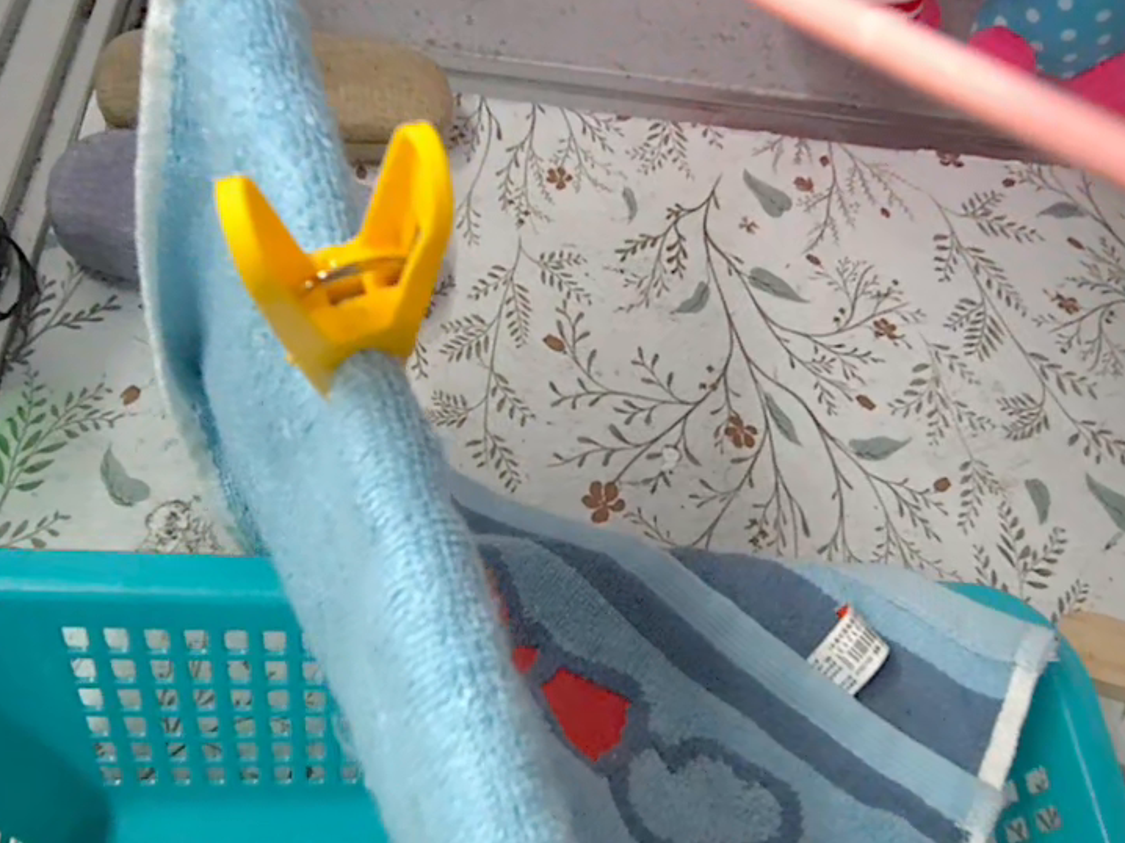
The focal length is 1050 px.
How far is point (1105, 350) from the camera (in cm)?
55.6
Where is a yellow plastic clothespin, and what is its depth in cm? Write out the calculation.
Pixel: (372, 298)
Endpoints: (249, 292), (446, 234)
Size in the image = √((446 - 249)² + (292 - 234)²) = 205 px
Actual size ≈ 2.4 cm
Distance = focal length × actual size / size in the image = 1050 × 2.4 / 205 = 12.3 cm
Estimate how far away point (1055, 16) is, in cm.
57.4
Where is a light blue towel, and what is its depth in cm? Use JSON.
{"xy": [654, 814], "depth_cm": 33.8}
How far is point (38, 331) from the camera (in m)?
0.445
